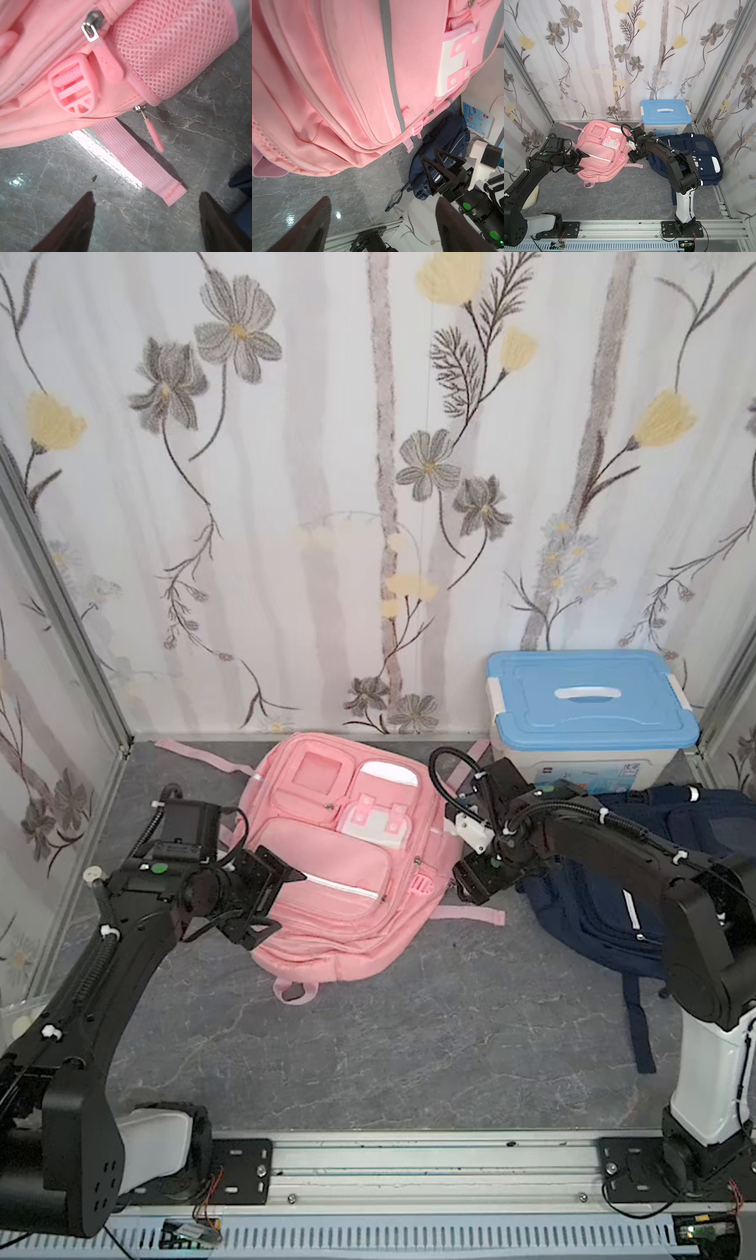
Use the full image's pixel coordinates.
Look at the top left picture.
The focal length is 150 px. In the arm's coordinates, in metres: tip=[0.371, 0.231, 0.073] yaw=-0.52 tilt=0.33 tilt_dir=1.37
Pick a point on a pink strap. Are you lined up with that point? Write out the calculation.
Pink strap: at (136, 161)
Where the gripper would land: (149, 160)
Error right in the picture ≈ -0.014 m
Error up in the picture ≈ -0.002 m
Picture right, in the arm's axes = (cos(yaw), sin(yaw)) = (cos(-0.52), sin(-0.52)) = (0.868, -0.497)
Picture up, in the arm's axes = (-sin(yaw), cos(yaw)) = (0.497, 0.868)
Move = error right * picture right + error up * picture up = -0.014 * (0.868, -0.497) + (-0.002) * (0.497, 0.868) = (-0.013, 0.005) m
Target = tip + move = (0.371, 0.231) + (-0.013, 0.005) = (0.358, 0.236) m
Length of the move = sqrt((-0.013)^2 + 0.005^2) = 0.014 m
Lined up (within 0.02 m)? 0.014 < 0.02, so yes
